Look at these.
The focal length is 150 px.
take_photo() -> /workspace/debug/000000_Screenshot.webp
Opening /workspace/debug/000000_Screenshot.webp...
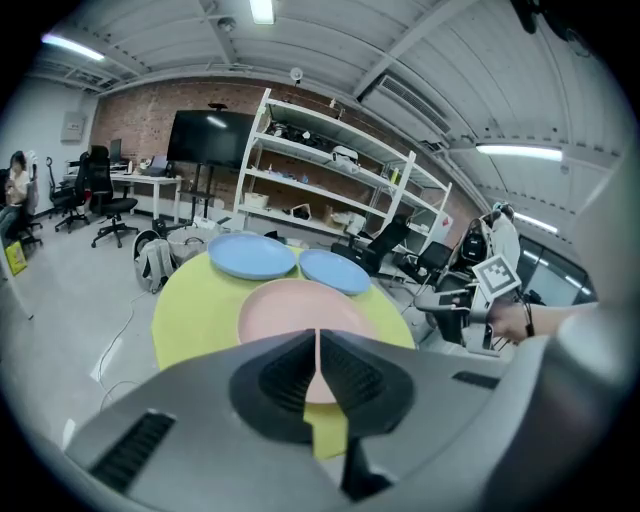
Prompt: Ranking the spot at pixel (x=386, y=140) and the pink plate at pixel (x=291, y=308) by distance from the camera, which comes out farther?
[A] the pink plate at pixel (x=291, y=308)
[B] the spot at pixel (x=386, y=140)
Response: [B] the spot at pixel (x=386, y=140)

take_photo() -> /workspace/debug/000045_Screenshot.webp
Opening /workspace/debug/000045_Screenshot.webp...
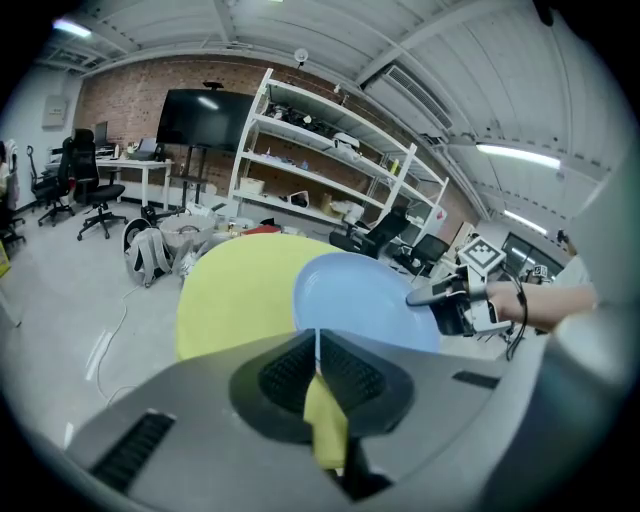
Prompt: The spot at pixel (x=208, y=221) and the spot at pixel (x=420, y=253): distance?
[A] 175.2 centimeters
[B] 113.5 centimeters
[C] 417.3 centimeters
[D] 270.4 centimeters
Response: [D] 270.4 centimeters

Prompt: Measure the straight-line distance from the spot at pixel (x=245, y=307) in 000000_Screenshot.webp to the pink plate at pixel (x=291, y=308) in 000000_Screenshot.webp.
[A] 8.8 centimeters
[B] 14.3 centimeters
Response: [A] 8.8 centimeters

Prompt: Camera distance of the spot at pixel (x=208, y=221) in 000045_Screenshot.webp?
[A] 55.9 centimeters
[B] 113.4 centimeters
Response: [B] 113.4 centimeters

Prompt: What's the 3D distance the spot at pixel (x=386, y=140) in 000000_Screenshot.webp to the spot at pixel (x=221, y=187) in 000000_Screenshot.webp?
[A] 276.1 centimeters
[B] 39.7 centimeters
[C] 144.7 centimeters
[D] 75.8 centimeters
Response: [A] 276.1 centimeters

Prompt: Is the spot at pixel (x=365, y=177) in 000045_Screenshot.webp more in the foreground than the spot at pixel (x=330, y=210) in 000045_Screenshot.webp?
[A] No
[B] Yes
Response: [A] No

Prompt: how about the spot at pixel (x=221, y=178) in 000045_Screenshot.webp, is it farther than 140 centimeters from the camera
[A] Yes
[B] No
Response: [A] Yes

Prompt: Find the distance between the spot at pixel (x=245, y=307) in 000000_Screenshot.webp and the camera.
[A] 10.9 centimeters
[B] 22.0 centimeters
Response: [B] 22.0 centimeters

